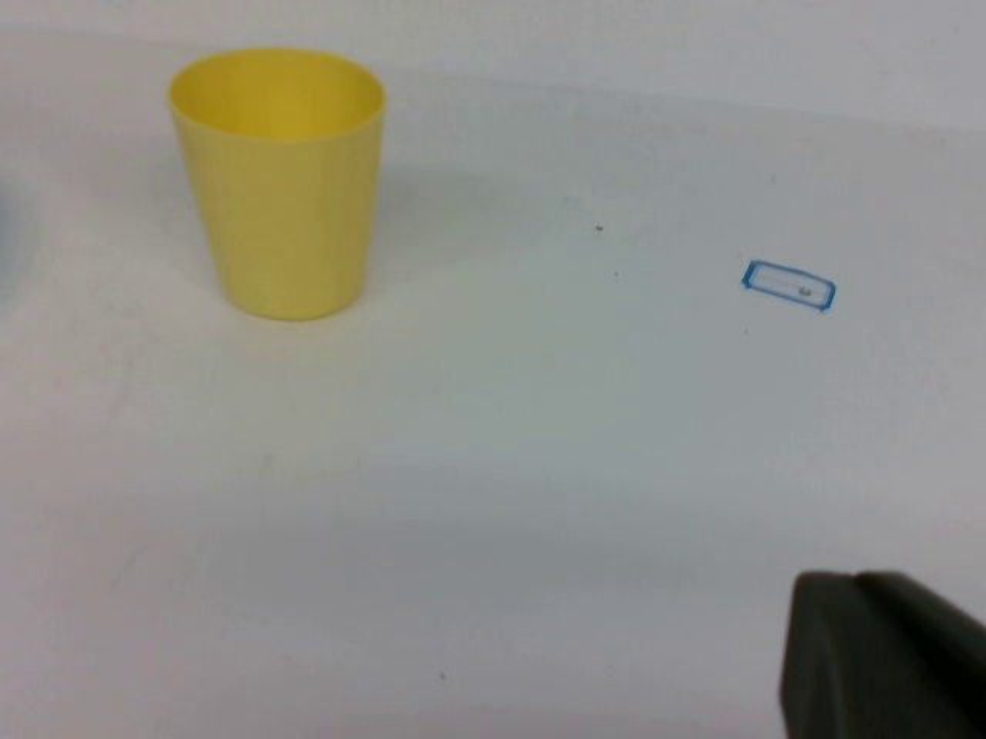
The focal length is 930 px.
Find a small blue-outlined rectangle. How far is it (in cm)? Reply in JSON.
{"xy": [789, 284], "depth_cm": 41.9}
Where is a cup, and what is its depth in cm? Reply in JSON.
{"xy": [279, 127], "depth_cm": 38.4}
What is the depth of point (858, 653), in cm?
9.0
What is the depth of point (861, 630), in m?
0.095
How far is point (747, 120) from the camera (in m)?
0.532
